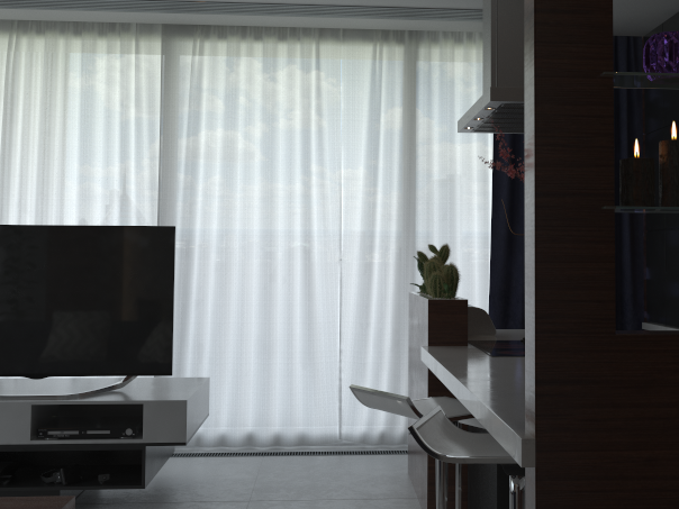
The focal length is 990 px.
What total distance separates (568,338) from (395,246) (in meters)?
4.06

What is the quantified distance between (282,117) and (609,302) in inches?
168

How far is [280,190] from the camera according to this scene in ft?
20.2

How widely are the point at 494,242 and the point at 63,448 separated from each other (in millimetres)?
2796

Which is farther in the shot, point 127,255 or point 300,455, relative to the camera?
point 300,455

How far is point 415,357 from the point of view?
4971mm

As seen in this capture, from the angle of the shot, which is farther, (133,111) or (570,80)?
(133,111)

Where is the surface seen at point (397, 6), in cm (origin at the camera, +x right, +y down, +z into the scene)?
(32, -139, 547)

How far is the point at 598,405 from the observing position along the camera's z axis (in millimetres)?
2110

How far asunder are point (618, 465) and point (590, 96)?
80 cm

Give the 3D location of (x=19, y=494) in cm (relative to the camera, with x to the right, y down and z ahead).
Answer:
(-141, 106, 461)

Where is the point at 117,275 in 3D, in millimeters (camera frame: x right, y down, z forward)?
(-1036, 96, 4775)

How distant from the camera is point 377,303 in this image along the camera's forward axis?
6140 millimetres

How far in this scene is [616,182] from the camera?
614cm

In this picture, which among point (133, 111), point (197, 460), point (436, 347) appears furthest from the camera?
point (133, 111)

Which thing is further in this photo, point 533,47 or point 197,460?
point 197,460

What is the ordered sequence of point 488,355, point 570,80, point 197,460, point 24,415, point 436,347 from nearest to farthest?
point 570,80, point 488,355, point 436,347, point 24,415, point 197,460

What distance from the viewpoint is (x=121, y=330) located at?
477cm

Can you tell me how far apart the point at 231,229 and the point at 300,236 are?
0.42m

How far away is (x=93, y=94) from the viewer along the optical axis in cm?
613

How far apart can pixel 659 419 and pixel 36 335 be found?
3.38 meters

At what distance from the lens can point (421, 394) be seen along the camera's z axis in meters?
4.67

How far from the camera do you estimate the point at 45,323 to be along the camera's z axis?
4.77 m
